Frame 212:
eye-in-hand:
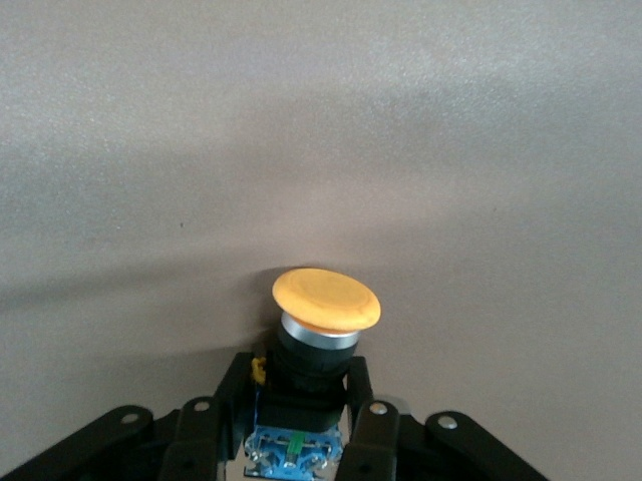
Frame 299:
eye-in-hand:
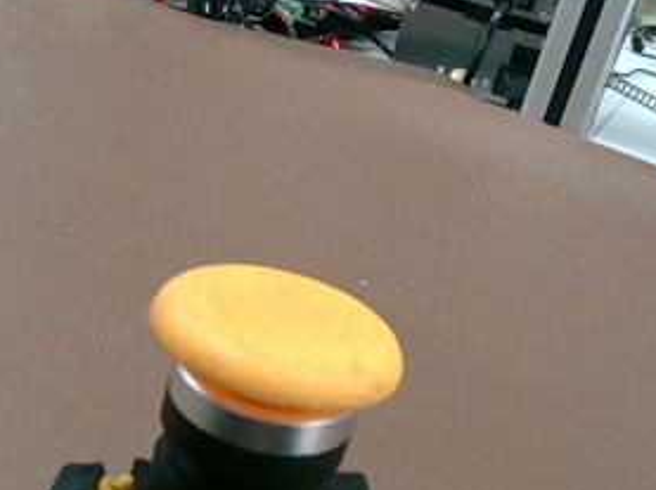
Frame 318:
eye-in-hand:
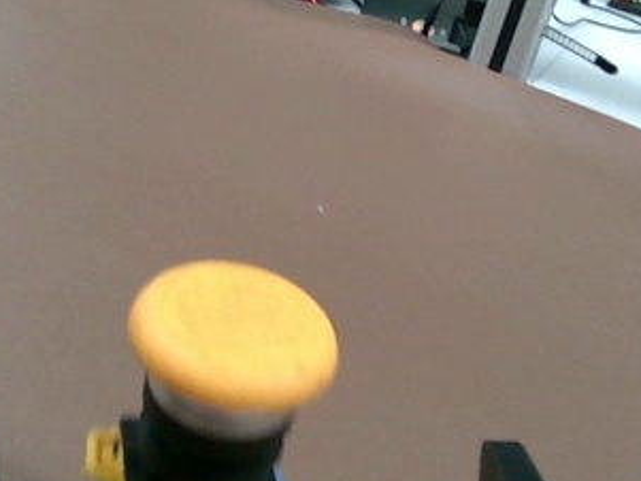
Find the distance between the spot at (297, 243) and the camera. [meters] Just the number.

0.330

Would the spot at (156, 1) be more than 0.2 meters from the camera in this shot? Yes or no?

Yes.

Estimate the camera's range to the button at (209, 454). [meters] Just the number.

0.146

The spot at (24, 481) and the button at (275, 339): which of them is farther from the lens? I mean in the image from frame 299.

spot at (24, 481)

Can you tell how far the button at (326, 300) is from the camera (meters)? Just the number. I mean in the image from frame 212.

0.134

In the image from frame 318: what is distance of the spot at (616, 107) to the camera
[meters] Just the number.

0.678

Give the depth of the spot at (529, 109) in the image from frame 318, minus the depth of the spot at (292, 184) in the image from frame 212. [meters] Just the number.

0.396

